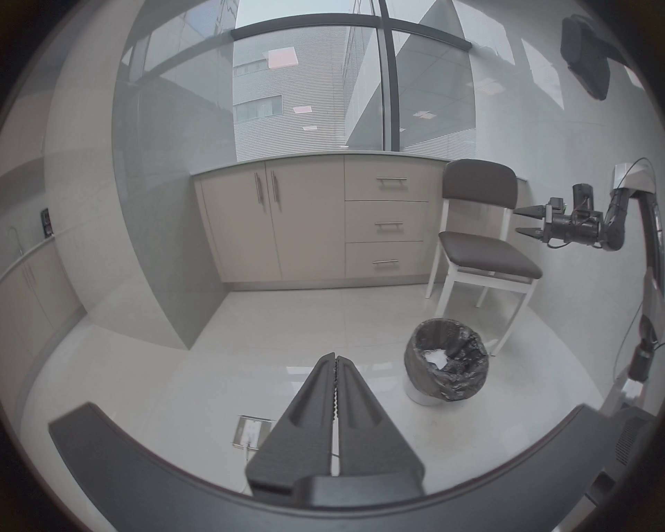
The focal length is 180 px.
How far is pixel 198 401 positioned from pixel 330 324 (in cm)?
68.7

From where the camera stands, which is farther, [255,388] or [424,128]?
[424,128]

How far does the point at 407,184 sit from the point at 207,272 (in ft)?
3.880

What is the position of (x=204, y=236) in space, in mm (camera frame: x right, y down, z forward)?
(-723, -169, 868)

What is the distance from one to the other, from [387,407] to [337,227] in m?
0.813

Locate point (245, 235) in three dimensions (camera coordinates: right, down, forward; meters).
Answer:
(-0.472, -0.169, 0.900)

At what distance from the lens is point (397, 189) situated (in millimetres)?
816

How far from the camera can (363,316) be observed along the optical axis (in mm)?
920

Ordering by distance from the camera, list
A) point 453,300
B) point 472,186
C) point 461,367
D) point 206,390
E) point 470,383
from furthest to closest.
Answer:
point 453,300 > point 472,186 > point 206,390 > point 461,367 > point 470,383

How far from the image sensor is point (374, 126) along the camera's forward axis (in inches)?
43.49

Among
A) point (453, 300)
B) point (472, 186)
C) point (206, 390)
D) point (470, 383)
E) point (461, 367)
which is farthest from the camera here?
point (453, 300)

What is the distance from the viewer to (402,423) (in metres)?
0.443

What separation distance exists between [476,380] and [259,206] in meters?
1.076

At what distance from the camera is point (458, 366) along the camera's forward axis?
17.26 inches

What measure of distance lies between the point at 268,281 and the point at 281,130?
1070mm

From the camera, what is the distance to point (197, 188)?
0.756 m

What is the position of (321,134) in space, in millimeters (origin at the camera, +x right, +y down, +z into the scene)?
(-82, -947, 1104)

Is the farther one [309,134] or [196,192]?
[309,134]

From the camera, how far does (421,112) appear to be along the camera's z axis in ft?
3.227

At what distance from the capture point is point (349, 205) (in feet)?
2.798

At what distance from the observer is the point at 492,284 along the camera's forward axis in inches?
19.82

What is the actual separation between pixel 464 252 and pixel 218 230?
115.5 centimetres

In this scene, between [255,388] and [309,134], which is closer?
[255,388]
